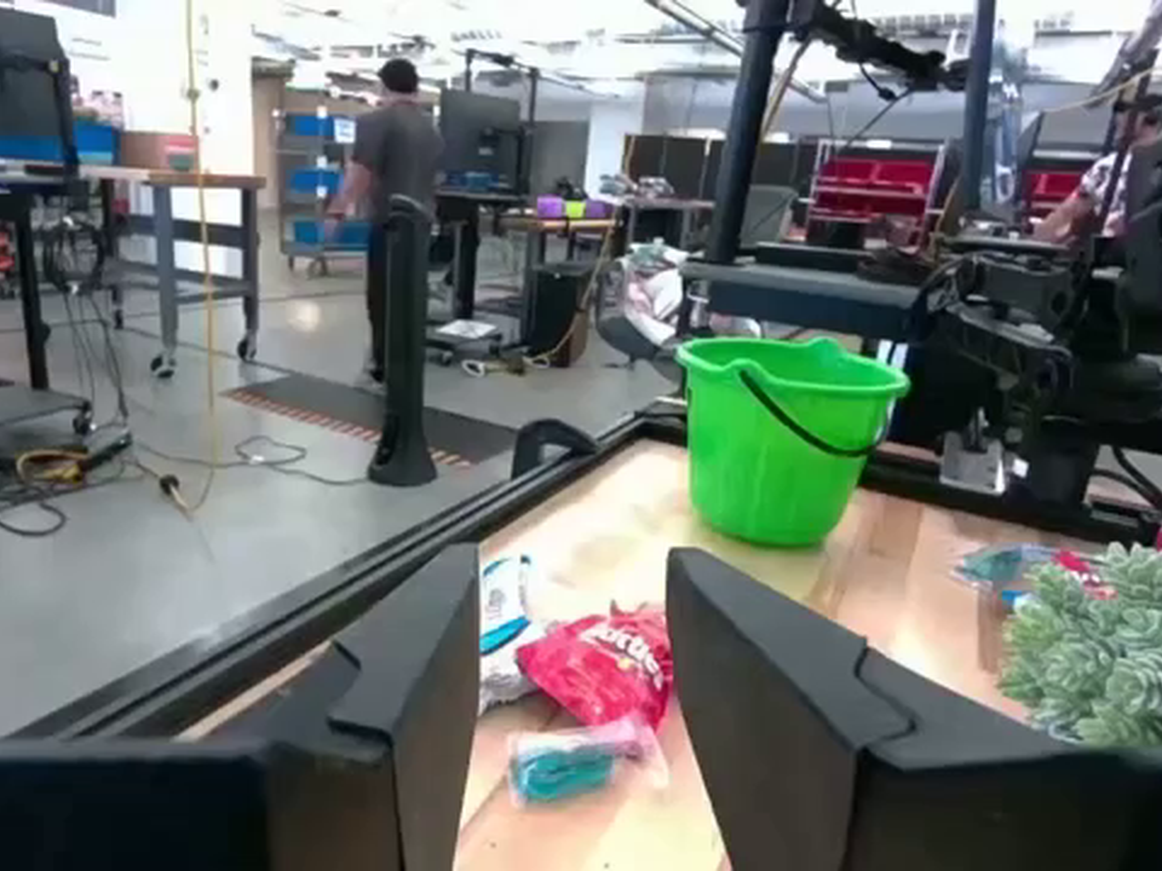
Q1. To get the bucket @ (785, 397) onto the red candy packet, is the required image direction down or up?
A1. down

Q2. Would the gripper, opening to 280 millimeters, be too small for the bucket @ (785, 397)? Answer yes or no.
A2. No

Q3. answer left or right: which way must the bucket @ (785, 397) move to be horizontally centred in the image?
A3. left

Q4. The bucket @ (785, 397) is the destination. Which way should the red candy packet be pushed: left or right?
A4. right

